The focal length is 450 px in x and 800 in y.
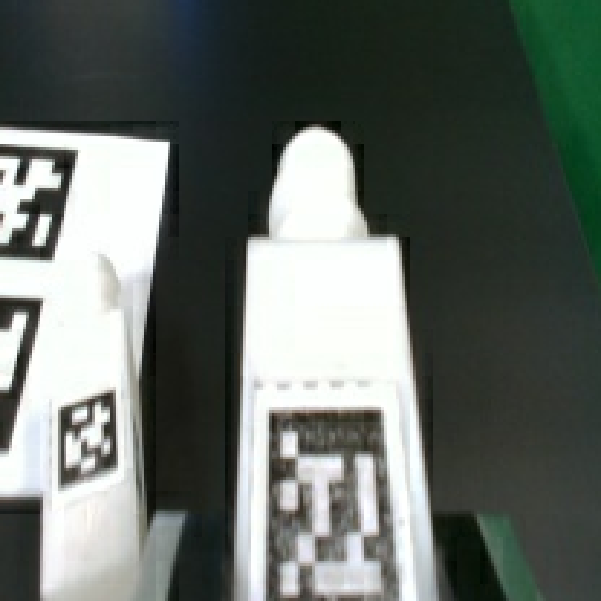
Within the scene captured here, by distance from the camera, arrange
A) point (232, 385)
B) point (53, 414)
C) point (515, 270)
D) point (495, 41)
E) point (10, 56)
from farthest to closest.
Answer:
point (495, 41) > point (10, 56) > point (515, 270) > point (232, 385) > point (53, 414)

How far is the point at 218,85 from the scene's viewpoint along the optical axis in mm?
285

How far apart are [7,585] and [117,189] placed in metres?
0.121

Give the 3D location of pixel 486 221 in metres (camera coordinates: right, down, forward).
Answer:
(0.105, -0.025, 0.258)

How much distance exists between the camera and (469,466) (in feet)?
0.664

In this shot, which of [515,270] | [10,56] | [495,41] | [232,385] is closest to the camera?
[232,385]

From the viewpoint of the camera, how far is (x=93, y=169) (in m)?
0.249

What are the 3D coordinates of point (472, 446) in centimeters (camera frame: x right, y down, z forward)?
(7.7, 3.7, 20.6)

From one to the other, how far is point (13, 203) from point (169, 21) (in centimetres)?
12.0

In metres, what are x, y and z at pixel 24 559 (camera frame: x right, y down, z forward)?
(-0.104, 0.055, 0.172)

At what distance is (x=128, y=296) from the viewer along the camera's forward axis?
22.0 centimetres

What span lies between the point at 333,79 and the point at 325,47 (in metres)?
0.020

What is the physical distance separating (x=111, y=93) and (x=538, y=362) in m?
0.250

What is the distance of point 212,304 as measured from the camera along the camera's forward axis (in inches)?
8.79

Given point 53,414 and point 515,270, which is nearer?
point 53,414

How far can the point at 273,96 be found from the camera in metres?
0.285

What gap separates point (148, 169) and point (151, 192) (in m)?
0.011

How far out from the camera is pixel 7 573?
170mm

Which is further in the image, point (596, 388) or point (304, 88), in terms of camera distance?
point (304, 88)

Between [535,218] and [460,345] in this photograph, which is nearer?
[460,345]

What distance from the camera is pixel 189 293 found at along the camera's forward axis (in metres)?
0.224

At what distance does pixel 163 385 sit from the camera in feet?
0.673

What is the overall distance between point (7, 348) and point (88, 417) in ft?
0.225
